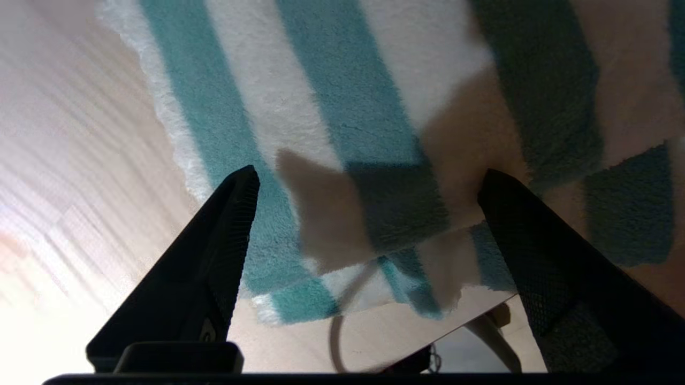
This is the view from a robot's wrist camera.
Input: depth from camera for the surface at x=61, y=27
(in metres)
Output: 0.208 metres
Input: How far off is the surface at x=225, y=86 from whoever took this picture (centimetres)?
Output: 15.3 centimetres
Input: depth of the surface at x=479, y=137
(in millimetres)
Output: 133 millimetres
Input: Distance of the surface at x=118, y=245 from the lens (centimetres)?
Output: 24.8 centimetres
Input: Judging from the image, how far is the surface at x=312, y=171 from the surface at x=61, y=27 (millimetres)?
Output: 193 millimetres
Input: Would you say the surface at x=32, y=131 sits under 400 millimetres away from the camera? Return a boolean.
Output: true
